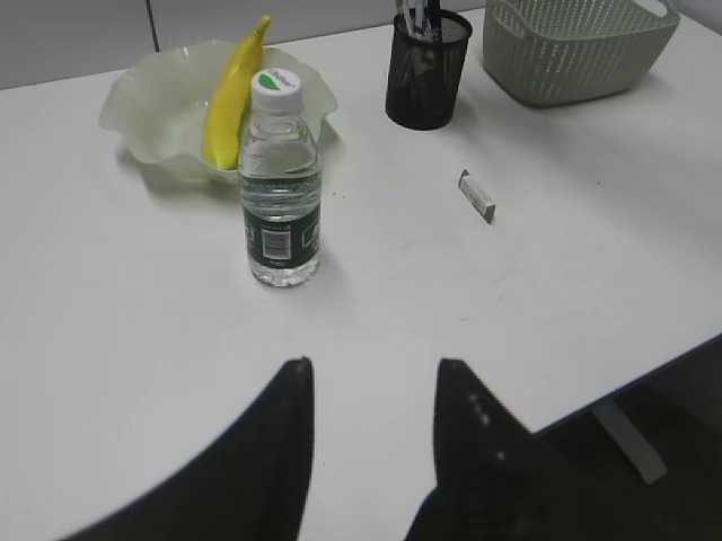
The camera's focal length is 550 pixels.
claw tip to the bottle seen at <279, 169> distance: 26.9 centimetres.
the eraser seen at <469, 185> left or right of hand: Right.
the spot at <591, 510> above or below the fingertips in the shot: Below.
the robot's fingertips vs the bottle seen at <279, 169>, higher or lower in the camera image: Lower.
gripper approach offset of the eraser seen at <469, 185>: 42.3 centimetres.
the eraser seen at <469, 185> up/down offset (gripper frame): Down 6.0 centimetres.
